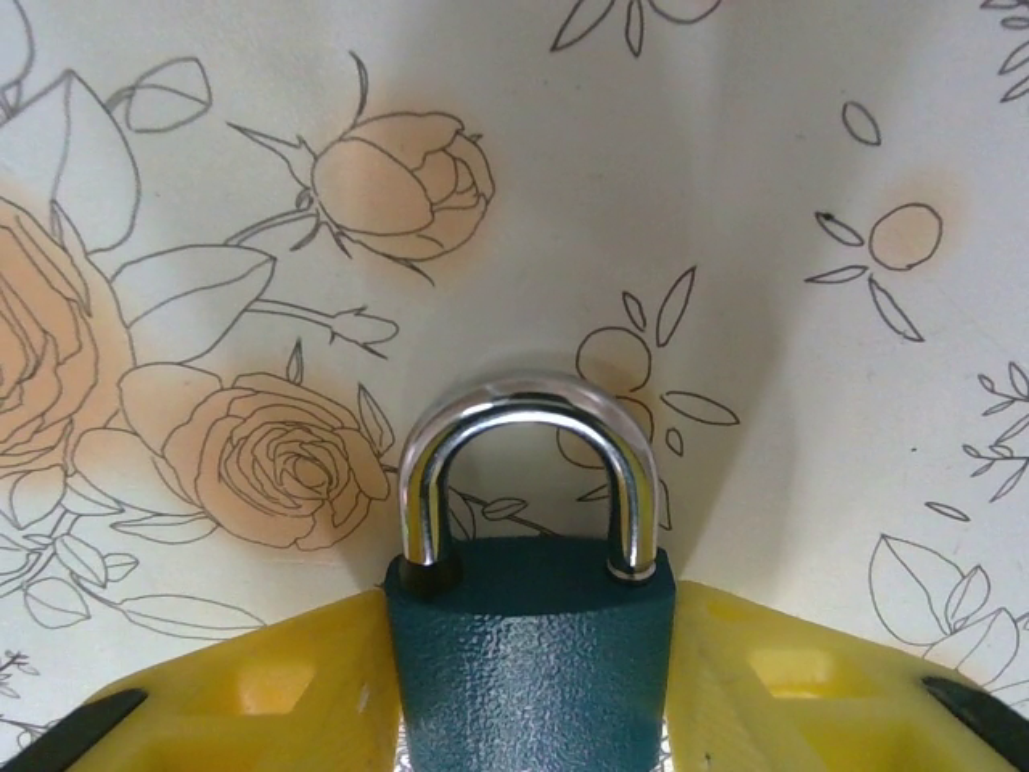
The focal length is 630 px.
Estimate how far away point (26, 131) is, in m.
0.065
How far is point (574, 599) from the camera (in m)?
0.079
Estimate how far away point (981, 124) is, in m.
0.068
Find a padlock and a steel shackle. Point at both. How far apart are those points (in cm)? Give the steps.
Padlock: at (534, 639), depth ≈ 7.8 cm
Steel shackle: at (558, 401), depth ≈ 7.4 cm
Difference across the image ≈ 3.0 cm
Depth difference = 7.8 - 7.4 = 0.4 cm
Distance = sqrt(difference across the image^2 + depth difference^2) = sqrt(3.0^2 + 0.4^2) = 3.0 cm
